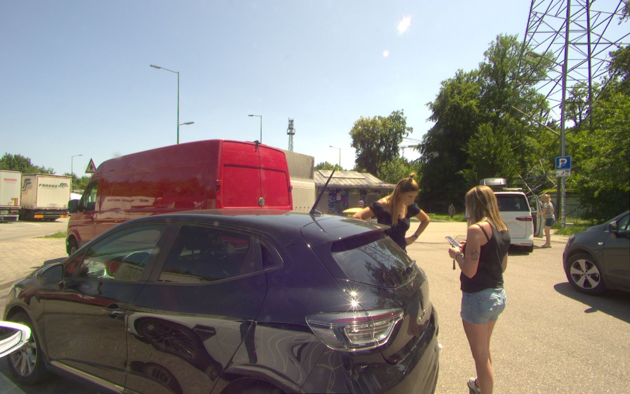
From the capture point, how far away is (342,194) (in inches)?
1168

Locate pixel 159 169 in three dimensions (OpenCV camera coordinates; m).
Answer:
(-2.87, -0.60, 5.91)

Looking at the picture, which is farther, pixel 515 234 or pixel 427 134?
pixel 427 134

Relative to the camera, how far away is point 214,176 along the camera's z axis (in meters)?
4.92

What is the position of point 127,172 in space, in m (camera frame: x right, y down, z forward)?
(-3.84, -0.61, 6.57)

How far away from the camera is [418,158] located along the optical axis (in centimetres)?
5518

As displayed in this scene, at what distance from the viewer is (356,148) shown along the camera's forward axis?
68300 millimetres

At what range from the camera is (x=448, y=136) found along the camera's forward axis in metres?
50.1

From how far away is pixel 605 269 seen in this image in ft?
16.3

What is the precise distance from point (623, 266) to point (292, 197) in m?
5.25

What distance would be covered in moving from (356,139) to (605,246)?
60.5 meters

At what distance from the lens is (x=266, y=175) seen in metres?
5.68

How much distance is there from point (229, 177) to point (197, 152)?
0.75 m

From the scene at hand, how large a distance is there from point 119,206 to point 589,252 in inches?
349

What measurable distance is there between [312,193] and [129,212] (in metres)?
4.77

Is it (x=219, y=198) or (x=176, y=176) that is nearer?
(x=219, y=198)

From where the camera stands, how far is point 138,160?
249 inches

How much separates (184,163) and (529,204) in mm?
9676

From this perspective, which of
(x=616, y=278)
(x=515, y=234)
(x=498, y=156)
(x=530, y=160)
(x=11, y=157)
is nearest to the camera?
(x=515, y=234)

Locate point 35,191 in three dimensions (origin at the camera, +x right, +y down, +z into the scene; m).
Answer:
(-23.81, -0.90, 27.38)

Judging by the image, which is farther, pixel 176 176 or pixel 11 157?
pixel 11 157

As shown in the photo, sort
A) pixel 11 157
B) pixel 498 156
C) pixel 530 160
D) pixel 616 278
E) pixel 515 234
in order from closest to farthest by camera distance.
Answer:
pixel 515 234
pixel 616 278
pixel 498 156
pixel 530 160
pixel 11 157

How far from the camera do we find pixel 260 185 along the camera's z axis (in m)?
5.52
